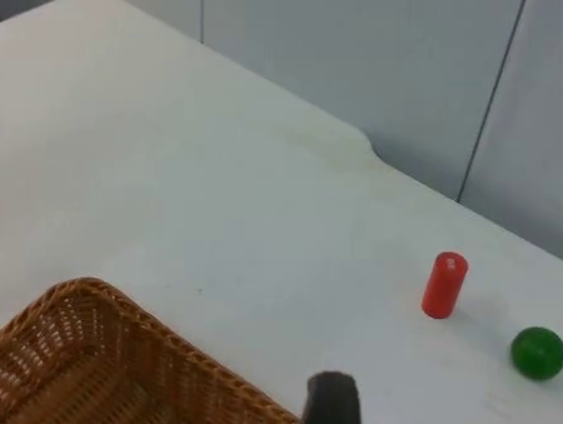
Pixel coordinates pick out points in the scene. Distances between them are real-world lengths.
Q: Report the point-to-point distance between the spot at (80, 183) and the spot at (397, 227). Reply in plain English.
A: A string stretched from the spot at (80, 183) to the spot at (397, 227) would measure 33.4 cm.
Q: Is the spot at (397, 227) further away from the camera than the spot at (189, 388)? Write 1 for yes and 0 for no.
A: 1
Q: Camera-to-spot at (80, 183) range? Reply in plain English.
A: The spot at (80, 183) is at a depth of 79.9 cm.
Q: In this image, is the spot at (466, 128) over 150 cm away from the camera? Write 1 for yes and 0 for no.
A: 0
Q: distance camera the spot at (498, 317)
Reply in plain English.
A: Relative to the camera, the spot at (498, 317) sits at a depth of 70.9 cm.
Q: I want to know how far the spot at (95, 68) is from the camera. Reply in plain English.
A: The spot at (95, 68) sits 95.7 cm from the camera.
